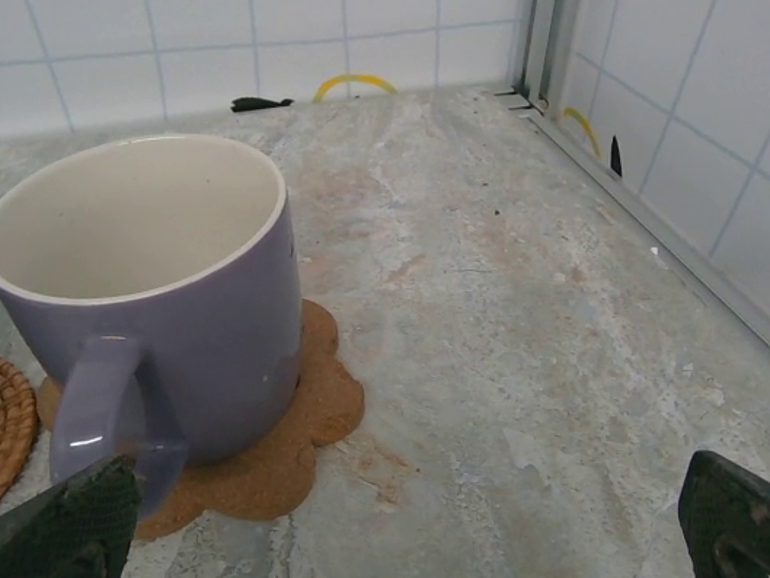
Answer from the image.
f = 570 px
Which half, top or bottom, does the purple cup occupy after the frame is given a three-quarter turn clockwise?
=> bottom
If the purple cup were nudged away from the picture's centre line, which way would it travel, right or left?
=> left
